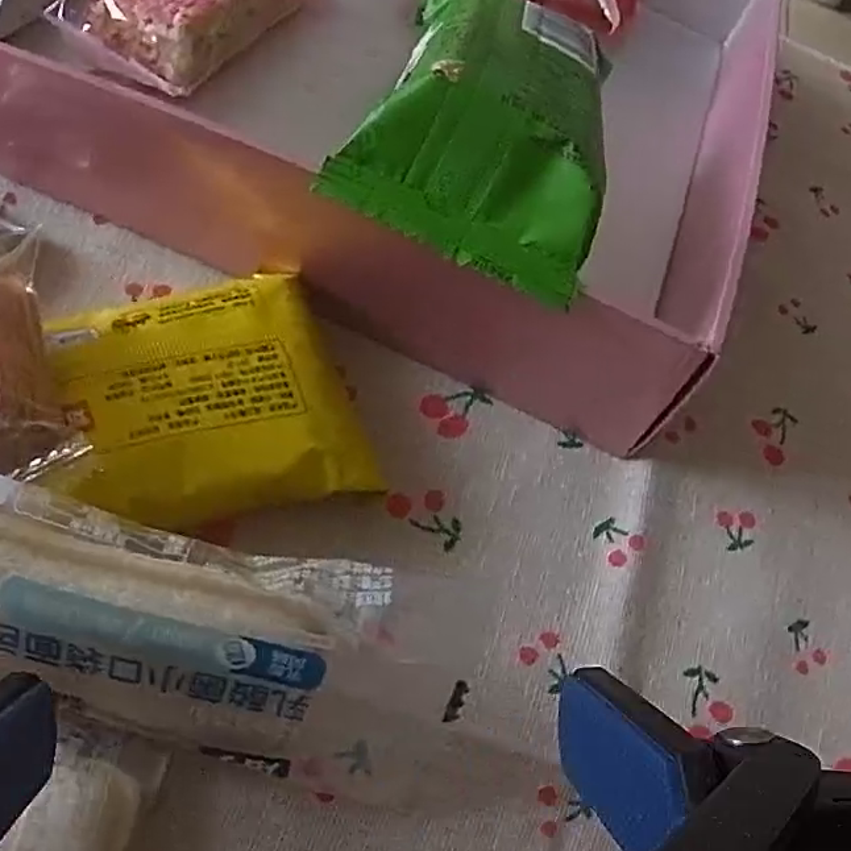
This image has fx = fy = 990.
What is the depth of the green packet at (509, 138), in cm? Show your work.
Actual span ≈ 4.6 cm
Edge pixels: (392, 86), (604, 181)
Span in pixels = √((604 - 392)² + (181 - 86)²) = 232 px
Depth = focal length × actual span / span in pixels = 990 × 4.6 / 232 = 19.6 cm
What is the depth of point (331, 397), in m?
0.200
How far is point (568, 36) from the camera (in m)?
0.222
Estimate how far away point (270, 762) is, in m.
0.175
